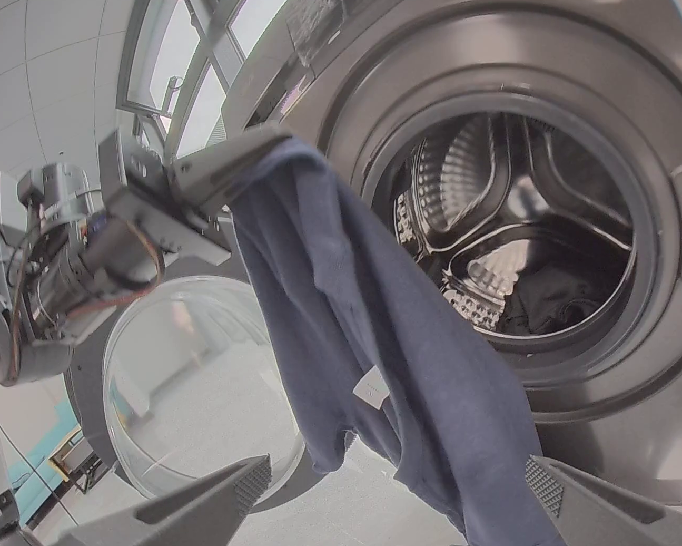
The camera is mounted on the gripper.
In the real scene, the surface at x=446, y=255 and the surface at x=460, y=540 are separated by 23 inches, point to point.
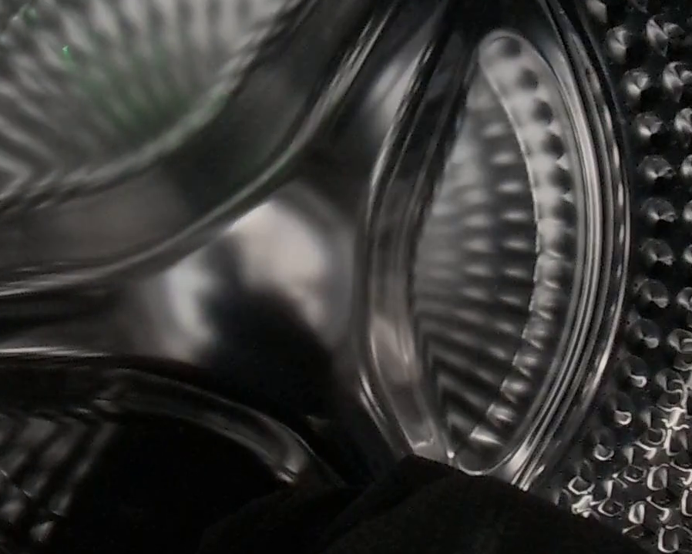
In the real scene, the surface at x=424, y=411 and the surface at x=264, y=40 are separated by 8 inches, point to point.
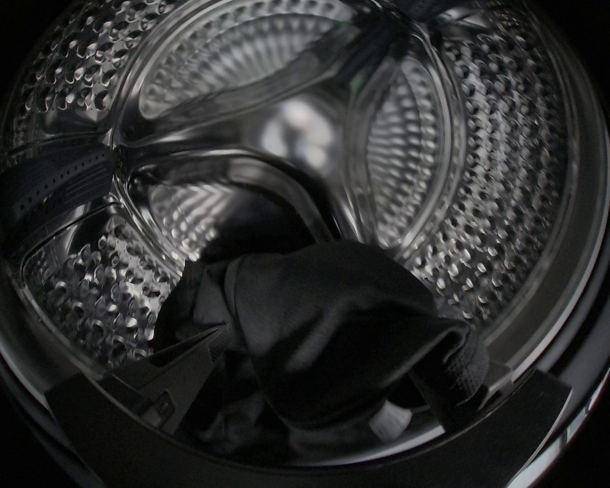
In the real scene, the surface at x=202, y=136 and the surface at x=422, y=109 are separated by 11 inches, point to point.
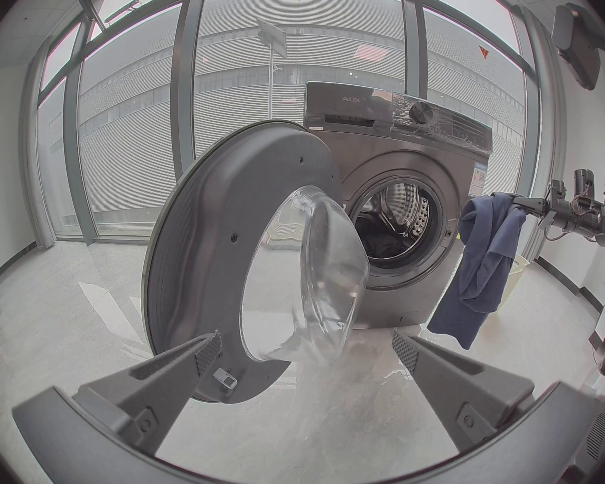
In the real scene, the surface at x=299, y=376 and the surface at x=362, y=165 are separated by 27 inches, point to point.
